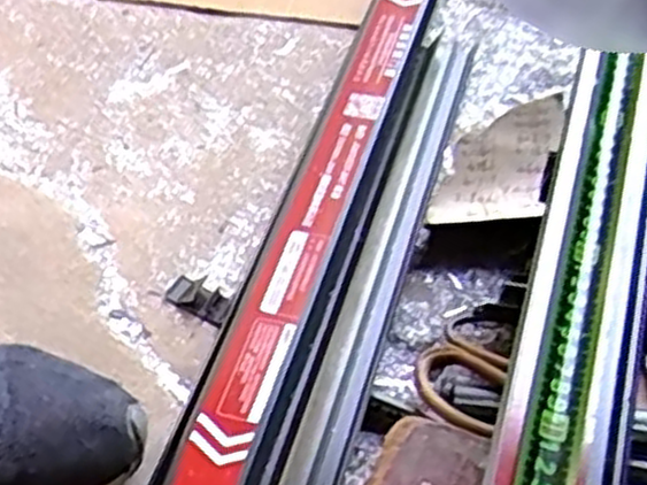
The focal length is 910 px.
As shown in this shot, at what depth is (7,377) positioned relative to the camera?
0.483 metres

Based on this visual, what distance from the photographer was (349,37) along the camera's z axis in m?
0.786

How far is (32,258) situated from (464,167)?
31.2 centimetres

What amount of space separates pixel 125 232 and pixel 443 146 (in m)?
0.240

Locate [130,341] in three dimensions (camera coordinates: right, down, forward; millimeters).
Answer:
(-123, 63, 566)

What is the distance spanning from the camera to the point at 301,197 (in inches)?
24.84

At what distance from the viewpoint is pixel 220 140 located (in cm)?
70.3

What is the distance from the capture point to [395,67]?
0.710 meters

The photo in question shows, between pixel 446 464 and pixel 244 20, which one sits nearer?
pixel 446 464

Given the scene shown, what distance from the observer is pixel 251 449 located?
0.483 meters

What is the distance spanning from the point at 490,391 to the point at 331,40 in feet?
1.233

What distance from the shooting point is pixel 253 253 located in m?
0.619

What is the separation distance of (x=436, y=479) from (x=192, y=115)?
37.9 cm

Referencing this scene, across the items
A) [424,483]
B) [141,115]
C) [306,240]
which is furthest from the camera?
[141,115]

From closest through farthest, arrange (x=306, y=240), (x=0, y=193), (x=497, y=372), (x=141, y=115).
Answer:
(x=497, y=372) < (x=306, y=240) < (x=0, y=193) < (x=141, y=115)

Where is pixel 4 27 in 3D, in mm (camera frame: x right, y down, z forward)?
(-297, -201, 834)

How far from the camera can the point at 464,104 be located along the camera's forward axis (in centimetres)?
72.0

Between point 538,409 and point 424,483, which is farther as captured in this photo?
point 424,483

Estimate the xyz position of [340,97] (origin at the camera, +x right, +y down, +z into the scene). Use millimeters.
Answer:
(11, -107, 692)

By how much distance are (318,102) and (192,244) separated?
172mm

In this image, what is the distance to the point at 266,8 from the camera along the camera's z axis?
0.818 meters

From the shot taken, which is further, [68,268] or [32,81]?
[32,81]

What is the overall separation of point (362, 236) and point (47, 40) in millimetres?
373
